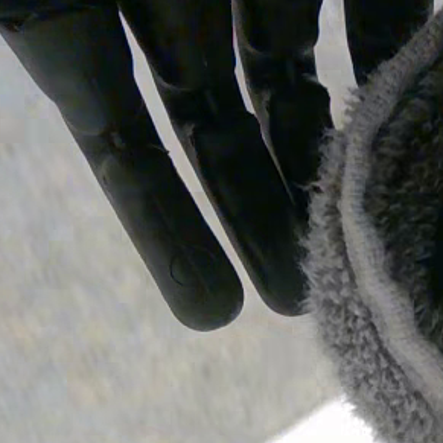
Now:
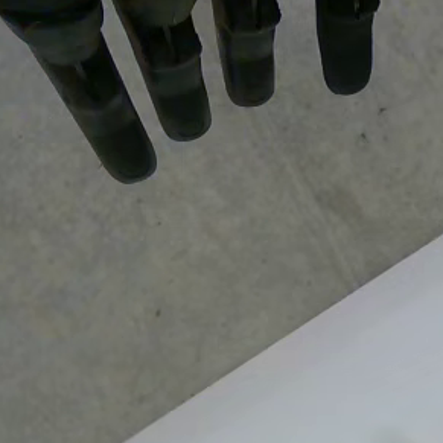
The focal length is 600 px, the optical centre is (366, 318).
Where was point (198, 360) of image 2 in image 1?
[248, 422]
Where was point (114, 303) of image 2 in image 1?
[160, 362]
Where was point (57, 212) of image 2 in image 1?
[101, 266]
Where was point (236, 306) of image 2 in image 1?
[289, 363]
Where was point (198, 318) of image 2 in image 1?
[248, 377]
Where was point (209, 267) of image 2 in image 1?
[260, 321]
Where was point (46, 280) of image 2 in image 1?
[89, 338]
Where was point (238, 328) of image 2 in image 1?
[291, 386]
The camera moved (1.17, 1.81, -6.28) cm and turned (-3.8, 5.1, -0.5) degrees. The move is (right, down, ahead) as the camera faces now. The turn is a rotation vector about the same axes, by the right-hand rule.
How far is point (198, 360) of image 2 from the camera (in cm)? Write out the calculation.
Match in image 1: (248, 422)
Lens distortion: small
With the camera's turn undone = (248, 422) rotated by (3.8, -5.1, 0.5) degrees = (192, 382)
Disparity in y = 382 - 360 = 22 px
Pixels from centre = 382 - 318 = 64 px
Depth = (focal length × move down - pixels from centre × move ahead) / disparity = (600 × 1.81 - 64 × (-6.28)) / 22 = (1086 - (-401.92)) / 22 = 1487.92 / 22 = 67.6 cm
